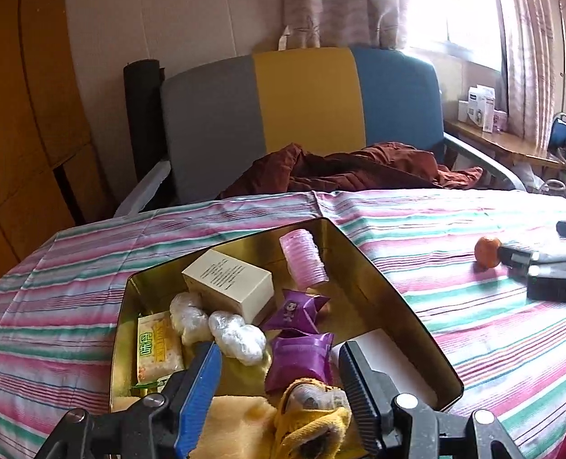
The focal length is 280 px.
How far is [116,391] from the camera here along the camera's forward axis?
7.29 inches

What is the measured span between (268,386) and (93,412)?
20.7 cm

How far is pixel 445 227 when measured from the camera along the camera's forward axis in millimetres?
426

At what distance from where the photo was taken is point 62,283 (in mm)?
417

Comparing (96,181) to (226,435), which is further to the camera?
(96,181)

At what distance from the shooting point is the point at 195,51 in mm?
1056

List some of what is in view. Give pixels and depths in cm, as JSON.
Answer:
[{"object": "green-and-yellow packet", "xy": [156, 350], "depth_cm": 25.2}, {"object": "yellow towel", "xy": [226, 440], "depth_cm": 14.1}, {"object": "pink roller", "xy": [303, 257], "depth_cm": 30.4}, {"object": "cream box", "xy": [231, 280], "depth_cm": 28.7}, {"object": "rolled yellow cloth", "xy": [312, 427], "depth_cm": 13.6}]

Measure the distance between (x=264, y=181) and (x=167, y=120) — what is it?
611 mm

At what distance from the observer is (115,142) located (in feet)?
4.00

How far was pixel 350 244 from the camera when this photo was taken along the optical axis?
317 mm

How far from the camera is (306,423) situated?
144 millimetres

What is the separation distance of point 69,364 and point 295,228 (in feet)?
1.20

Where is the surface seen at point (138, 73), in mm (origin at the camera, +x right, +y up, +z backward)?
(-603, 698, -947)

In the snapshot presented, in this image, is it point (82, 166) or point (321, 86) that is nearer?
point (321, 86)

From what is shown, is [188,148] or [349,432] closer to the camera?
[349,432]

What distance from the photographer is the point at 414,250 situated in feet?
1.25

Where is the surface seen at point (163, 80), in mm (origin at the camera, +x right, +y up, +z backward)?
(-523, 693, -1046)

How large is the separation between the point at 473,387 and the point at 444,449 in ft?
0.68
